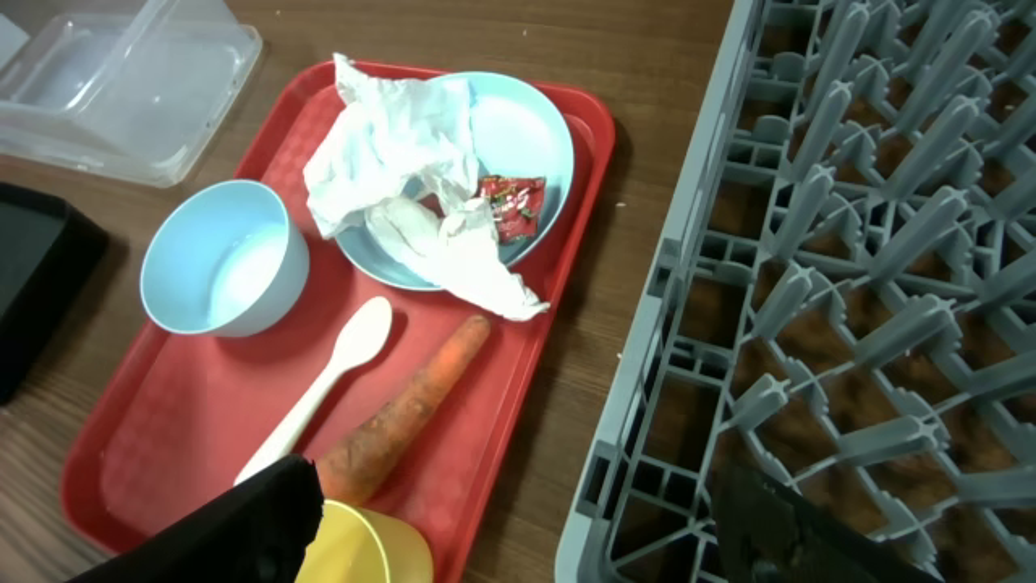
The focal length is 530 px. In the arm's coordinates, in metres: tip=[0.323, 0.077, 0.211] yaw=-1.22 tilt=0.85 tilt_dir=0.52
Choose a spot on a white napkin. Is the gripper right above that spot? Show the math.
White napkin: pixel (397, 146)
Where the gripper would land: (573, 500)
Gap right in the image: about -0.125 m
Gap up in the image: about 0.241 m
Image right, in the arm's axes = (cos(yaw), sin(yaw)) = (cos(-1.22), sin(-1.22)) = (0.344, -0.939)
Image up, in the arm's axes = (-sin(yaw), cos(yaw)) = (0.939, 0.344)
Move = gap right * image right + gap up * image up = -0.125 * (0.344, -0.939) + 0.241 * (0.939, 0.344) = (0.183, 0.200) m
Target = tip + move = (0.323, 0.077) + (0.183, 0.200) = (0.506, 0.277) m
Distance to move = sqrt(0.183^2 + 0.200^2) = 0.271 m
Lined up (within 0.02 m)? 0.271 >= 0.02, so no
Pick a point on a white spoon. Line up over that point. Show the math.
White spoon: pixel (365, 332)
Where the gripper would land: (573, 500)
Gap right in the image: about -0.143 m
Gap up in the image: about 0.106 m
Image right, in the arm's axes = (cos(yaw), sin(yaw)) = (cos(-1.22), sin(-1.22)) = (0.344, -0.939)
Image up, in the arm's axes = (-sin(yaw), cos(yaw)) = (0.939, 0.344)
Move = gap right * image right + gap up * image up = -0.143 * (0.344, -0.939) + 0.106 * (0.939, 0.344) = (0.050, 0.171) m
Target = tip + move = (0.323, 0.077) + (0.050, 0.171) = (0.373, 0.248) m
Distance to move = sqrt(0.050^2 + 0.171^2) = 0.178 m
Already lined up (within 0.02 m)? 0.178 >= 0.02, so no
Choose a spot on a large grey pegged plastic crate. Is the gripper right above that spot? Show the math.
Large grey pegged plastic crate: pixel (879, 162)
Where the gripper would land: (573, 500)
Gap right in the image: about 0.190 m
Gap up in the image: about 0.196 m
Image right, in the arm's axes = (cos(yaw), sin(yaw)) = (cos(-1.22), sin(-1.22)) = (0.344, -0.939)
Image up, in the arm's axes = (-sin(yaw), cos(yaw)) = (0.939, 0.344)
Move = gap right * image right + gap up * image up = 0.190 * (0.344, -0.939) + 0.196 * (0.939, 0.344) = (0.249, -0.111) m
Target = tip + move = (0.323, 0.077) + (0.249, -0.111) = (0.572, -0.034) m
Distance to move = sqrt(0.249^2 + (-0.111)^2) = 0.273 m
Lined up (within 0.02 m)? 0.273 >= 0.02, so no
